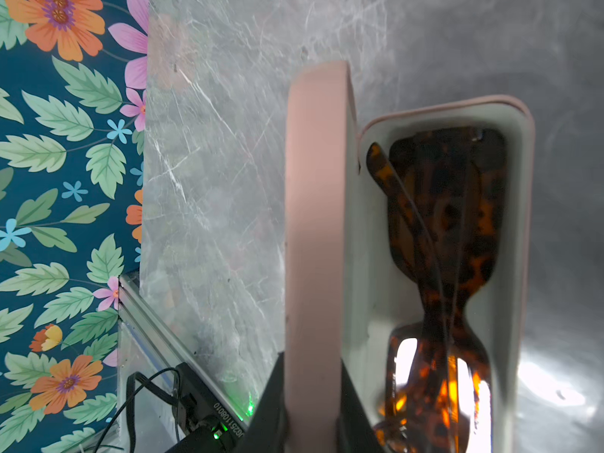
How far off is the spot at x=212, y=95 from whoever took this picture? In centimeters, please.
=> About 24.1 cm
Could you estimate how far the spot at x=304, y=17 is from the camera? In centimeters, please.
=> About 17.1 cm
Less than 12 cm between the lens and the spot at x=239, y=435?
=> Yes
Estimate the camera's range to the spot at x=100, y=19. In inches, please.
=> About 13.2 in
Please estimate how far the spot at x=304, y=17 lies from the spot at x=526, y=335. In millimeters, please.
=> About 211 mm
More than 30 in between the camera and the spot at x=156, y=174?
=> No
